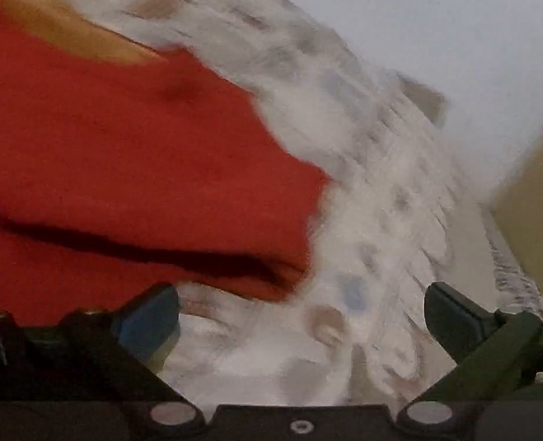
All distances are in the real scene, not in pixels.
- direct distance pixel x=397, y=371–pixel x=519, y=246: 98.3 cm
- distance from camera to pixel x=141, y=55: 29.2 cm
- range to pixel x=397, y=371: 22.0 cm
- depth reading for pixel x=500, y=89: 117.8 cm
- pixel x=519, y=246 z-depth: 101.5 cm
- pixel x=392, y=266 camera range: 30.5 cm
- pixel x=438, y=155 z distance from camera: 51.3 cm
